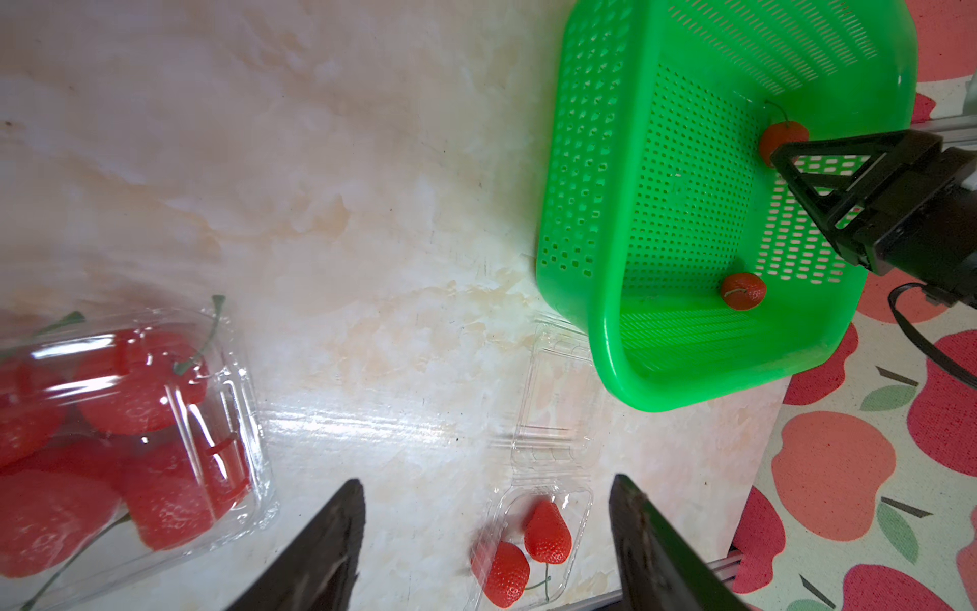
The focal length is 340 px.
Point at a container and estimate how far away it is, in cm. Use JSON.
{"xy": [137, 474], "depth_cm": 12.6}
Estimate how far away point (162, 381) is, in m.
0.129
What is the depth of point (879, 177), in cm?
21.3
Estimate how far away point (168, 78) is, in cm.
13.8
